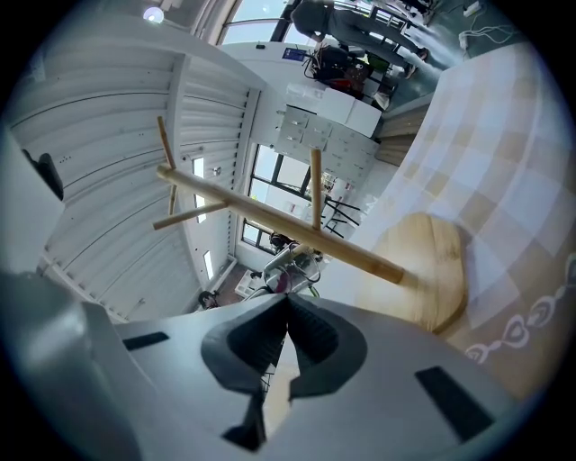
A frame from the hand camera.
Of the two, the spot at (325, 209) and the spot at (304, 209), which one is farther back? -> the spot at (304, 209)
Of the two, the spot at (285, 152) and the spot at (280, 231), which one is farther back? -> the spot at (285, 152)
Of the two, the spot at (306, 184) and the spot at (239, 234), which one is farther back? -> the spot at (239, 234)
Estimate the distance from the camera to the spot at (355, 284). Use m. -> about 0.21 m
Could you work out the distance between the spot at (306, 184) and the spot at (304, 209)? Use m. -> about 0.75 m
